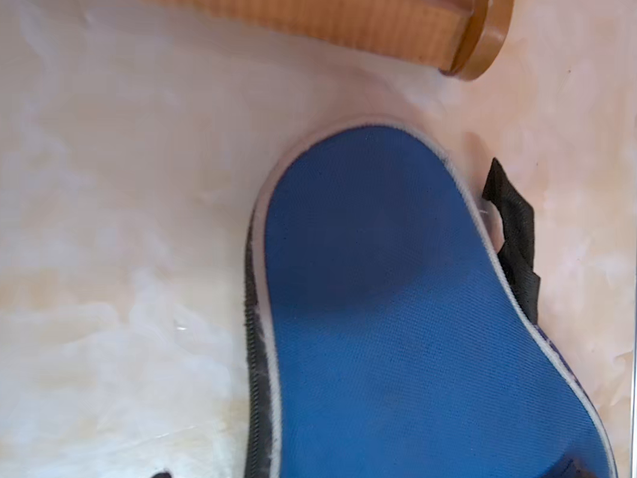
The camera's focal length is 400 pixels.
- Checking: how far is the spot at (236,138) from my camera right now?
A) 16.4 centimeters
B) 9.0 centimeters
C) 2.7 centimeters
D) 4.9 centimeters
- A
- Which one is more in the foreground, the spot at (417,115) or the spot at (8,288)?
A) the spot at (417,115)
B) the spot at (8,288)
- B
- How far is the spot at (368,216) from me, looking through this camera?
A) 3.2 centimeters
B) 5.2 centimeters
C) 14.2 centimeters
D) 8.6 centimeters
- C
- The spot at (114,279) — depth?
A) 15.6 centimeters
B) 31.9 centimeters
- A
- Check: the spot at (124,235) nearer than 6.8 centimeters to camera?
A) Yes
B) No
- B
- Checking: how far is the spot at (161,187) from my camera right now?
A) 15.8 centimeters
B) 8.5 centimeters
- A
